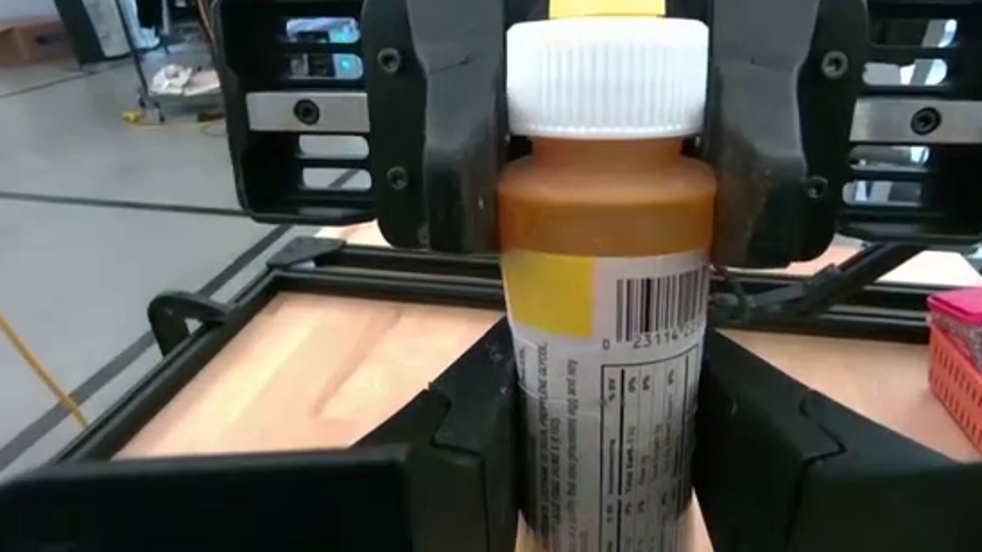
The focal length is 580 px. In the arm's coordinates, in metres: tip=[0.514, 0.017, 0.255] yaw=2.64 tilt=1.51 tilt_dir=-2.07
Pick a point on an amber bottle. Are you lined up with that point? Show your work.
Amber bottle: pixel (606, 266)
Spot straight below the gripper: below the picture
Error right in the picture ≈ -0.002 m
Error up in the picture ≈ -0.027 m, after correcting for the viewing angle (in raw pixels, the point is above the landing spot)
Picture right, in the arm's axes = (cos(yaw), sin(yaw)) = (cos(2.64), sin(2.64)) = (-0.877, 0.481)
Picture up, in the arm's axes = (-sin(yaw), cos(yaw)) = (-0.481, -0.877)
Move = error right · picture right + error up · picture up = -0.002 · (-0.877, 0.481) + (-0.027) · (-0.481, -0.877) = (0.015, 0.023) m
Goal = tip + move = (0.514, 0.017) + (0.015, 0.023) = (0.529, 0.040) m
Length of the move = √(0.015² + 0.023²) = 0.027 m
Lined up (within 0.02 m)? 0.027 ≥ 0.02, so no
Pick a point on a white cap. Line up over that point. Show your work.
White cap: pixel (527, 86)
Spot straight below the gripper: below the picture
Error right in the picture ≈ -0.012 m
Error up in the picture ≈ -0.018 m, after correcting for the viewing angle (in raw pixels, the point is above the landing spot)
Picture right, in the arm's axes = (cos(yaw), sin(yaw)) = (cos(2.64), sin(2.64)) = (-0.877, 0.481)
Picture up, in the arm's axes = (-sin(yaw), cos(yaw)) = (-0.481, -0.877)
Move = error right · picture right + error up · picture up = -0.012 · (-0.877, 0.481) + (-0.018) · (-0.481, -0.877) = (0.019, 0.010) m
Goal = tip + move = (0.514, 0.017) + (0.019, 0.010) = (0.533, 0.027) m
Length of the move = √(0.019² + 0.010²) = 0.021 m
Already lined up (within 0.02 m)? 0.021 ≥ 0.02, so no
